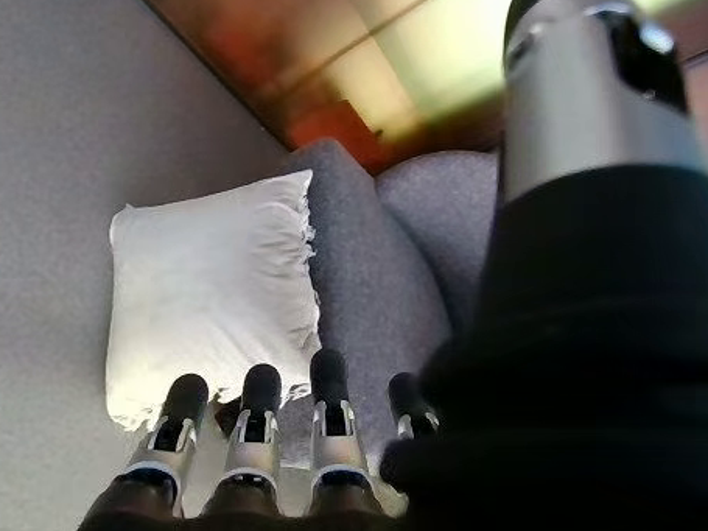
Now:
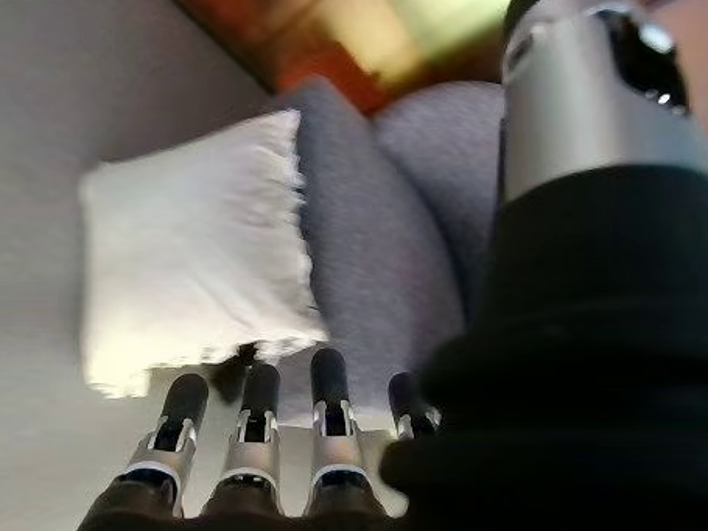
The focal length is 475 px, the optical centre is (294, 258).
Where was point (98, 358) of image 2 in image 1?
[119, 391]
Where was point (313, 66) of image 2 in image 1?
[324, 125]
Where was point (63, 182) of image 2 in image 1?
[90, 223]
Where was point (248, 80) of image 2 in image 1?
[260, 130]
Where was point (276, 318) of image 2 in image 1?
[289, 365]
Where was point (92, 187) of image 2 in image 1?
[122, 230]
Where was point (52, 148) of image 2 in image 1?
[82, 191]
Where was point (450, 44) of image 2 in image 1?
[448, 110]
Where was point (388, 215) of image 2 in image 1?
[390, 269]
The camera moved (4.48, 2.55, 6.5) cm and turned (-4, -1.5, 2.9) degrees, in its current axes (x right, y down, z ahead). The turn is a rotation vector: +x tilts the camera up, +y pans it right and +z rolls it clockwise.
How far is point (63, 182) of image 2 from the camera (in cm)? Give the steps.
In image 1: (90, 223)
Lens distortion: small
Corrected for the turn = (90, 223) rotated by (4, 1.5, -2.9) degrees = (101, 200)
Disparity in x = 101 - 63 = 38 px
Pixels from centre = 101 - 294 = -193 px
Depth = (focal length * move right - pixels from centre * move ahead) / disparity = (475 * 4.48 - (-193) * 6.5) / 38 = (2128 - (-1254.5)) / 38 = 3382.5 / 38 = 89.0 cm
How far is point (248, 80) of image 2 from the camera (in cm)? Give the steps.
In image 1: (260, 130)
Lens distortion: small
Corrected for the turn = (260, 130) rotated by (4, 1.5, -2.9) degrees = (264, 96)
Disparity in x = 264 - 248 = 16 px
Pixels from centre = 264 - 294 = -30 px
Depth = (focal length * move right - pixels from centre * move ahead) / disparity = (475 * 4.48 - (-30) * 6.5) / 16 = (2128 - (-195)) / 16 = 2323 / 16 = 145.2 cm
